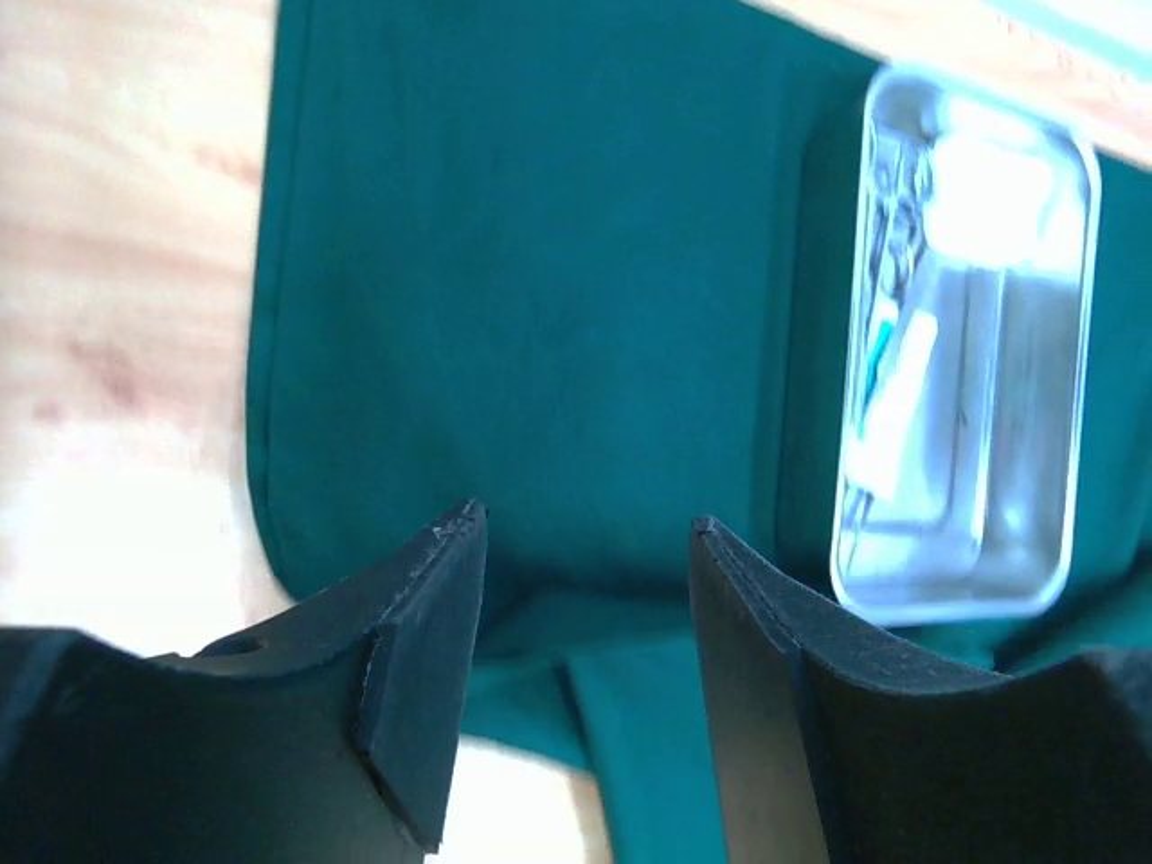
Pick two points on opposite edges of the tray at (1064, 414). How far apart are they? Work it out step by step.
Actual size ~ 25.1 cm
Edges: (946, 621), (987, 89)
Size in pixels = sqrt((987 - 946)**2 + (621 - 89)**2) = 534 px
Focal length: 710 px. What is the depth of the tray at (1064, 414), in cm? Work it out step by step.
Depth = focal length * actual size / size in pixels = 710 * 25.1 / 534 = 33.4 cm
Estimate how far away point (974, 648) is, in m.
0.39
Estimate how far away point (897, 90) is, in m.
0.32
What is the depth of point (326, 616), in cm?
8.5
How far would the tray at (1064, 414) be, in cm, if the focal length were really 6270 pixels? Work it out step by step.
Depth = focal length * actual size / size in pixels = 6270 * 25.1 / 534 = 294.7 cm
